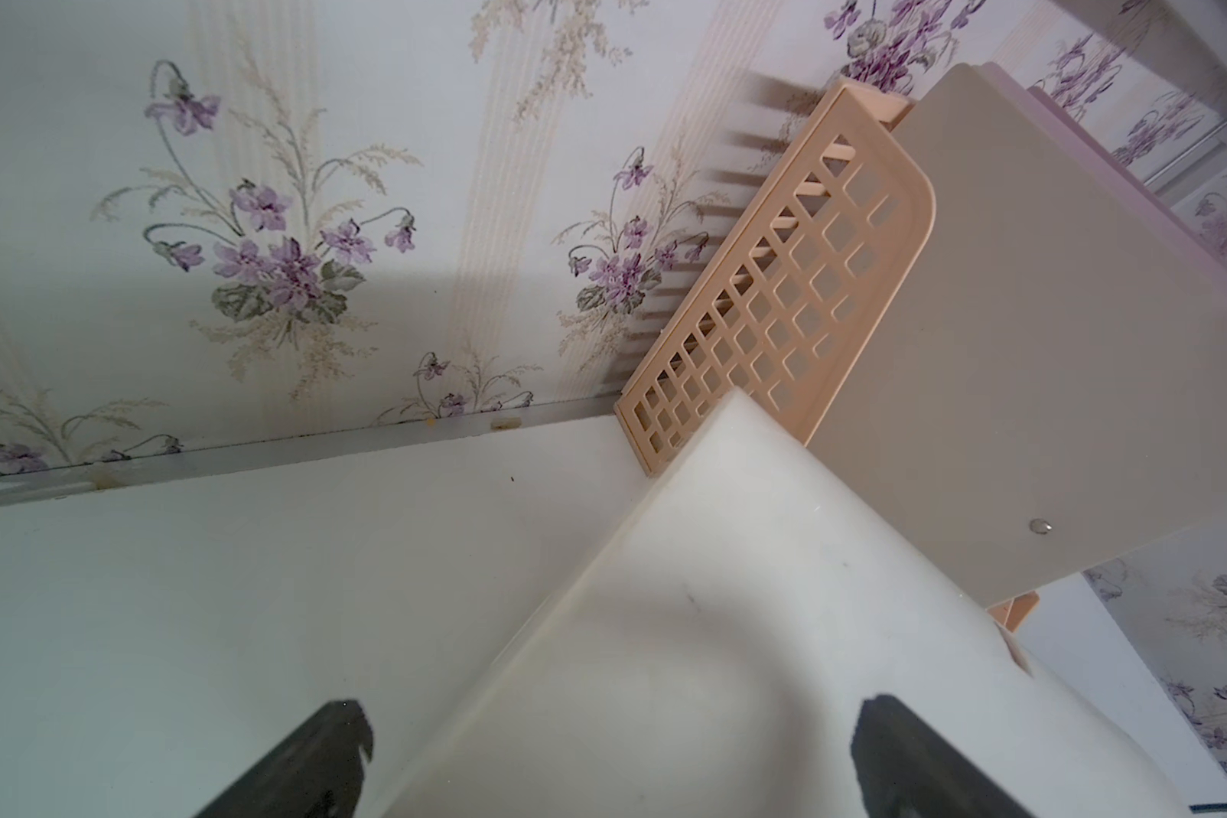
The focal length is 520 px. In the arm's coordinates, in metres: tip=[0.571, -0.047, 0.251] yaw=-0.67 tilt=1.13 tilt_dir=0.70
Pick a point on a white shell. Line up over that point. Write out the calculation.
White shell: pixel (724, 654)
Spot straight below the gripper: (609, 724)
Offset right in the image ~ 0.027 m
Offset up in the image ~ 0.014 m
Image right, in the arm's axes = (cos(yaw), sin(yaw)) = (cos(-0.67), sin(-0.67)) = (0.784, -0.621)
Image up, in the arm's axes = (-sin(yaw), cos(yaw)) = (0.621, 0.784)
Move = offset right * image right + offset up * image up = 0.027 * (0.784, -0.621) + 0.014 * (0.621, 0.784) = (0.030, -0.006) m
Goal = tip + move = (0.571, -0.047) + (0.030, -0.006) = (0.601, -0.053) m
Distance to move = sqrt(0.030**2 + (-0.006)**2) = 0.031 m
Lined up before moving (within 0.02 m)? 0.031 >= 0.02, so no
